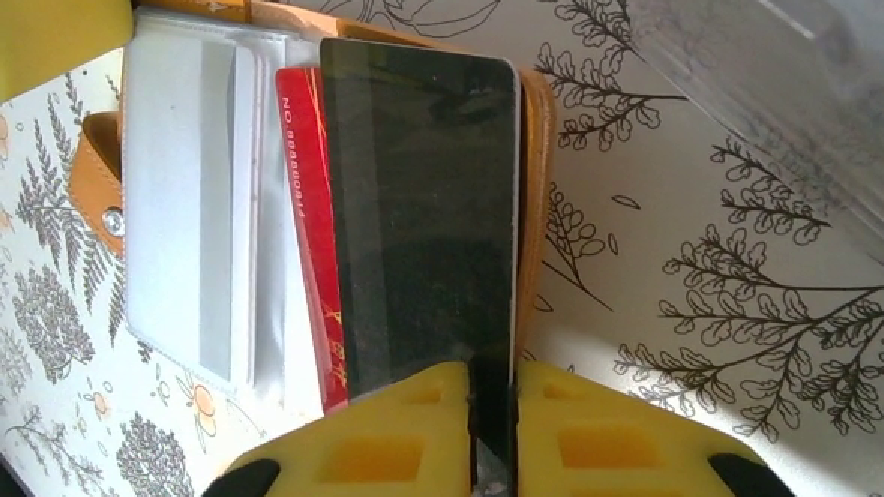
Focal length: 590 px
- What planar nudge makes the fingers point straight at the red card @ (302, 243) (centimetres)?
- 4.1 centimetres left / 0.3 centimetres up
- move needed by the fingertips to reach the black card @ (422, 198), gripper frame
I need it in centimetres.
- 1.1 centimetres left / 2.6 centimetres up / 1.7 centimetres forward
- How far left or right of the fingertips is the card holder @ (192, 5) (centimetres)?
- 7.6 centimetres left
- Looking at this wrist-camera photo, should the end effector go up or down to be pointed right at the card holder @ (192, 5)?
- up
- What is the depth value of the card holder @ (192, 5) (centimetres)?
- roughly 15.0 centimetres
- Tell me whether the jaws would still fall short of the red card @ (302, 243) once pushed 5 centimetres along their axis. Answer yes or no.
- no
